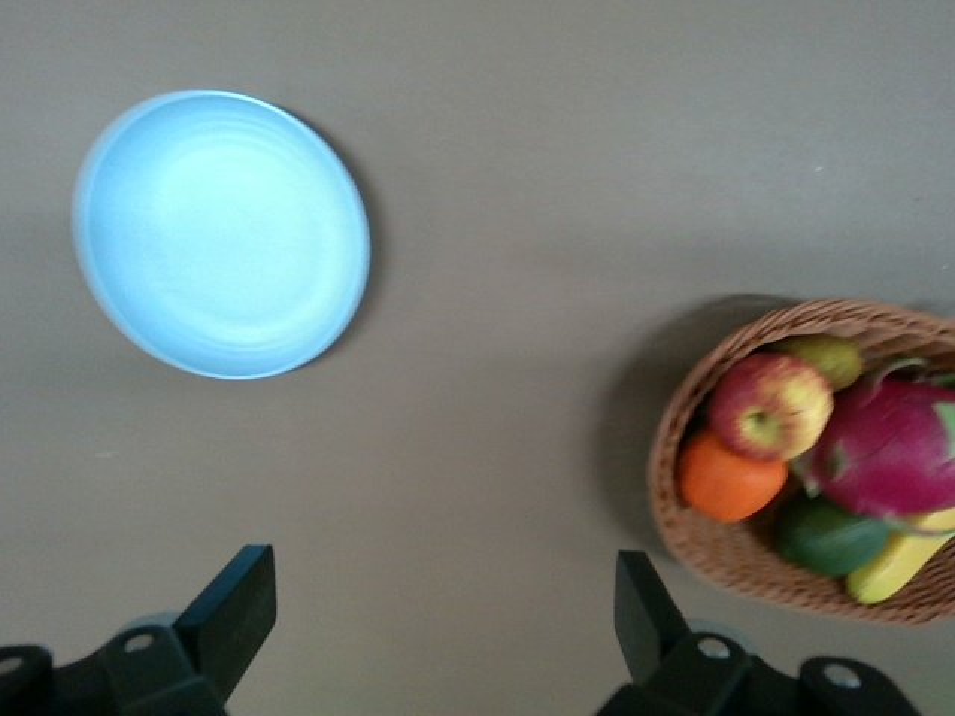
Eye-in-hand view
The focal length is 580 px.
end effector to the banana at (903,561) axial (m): 0.272
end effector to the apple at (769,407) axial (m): 0.203
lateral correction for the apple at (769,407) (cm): 19.2 to the right
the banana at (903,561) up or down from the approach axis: down
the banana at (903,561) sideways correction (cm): 33.6 to the right
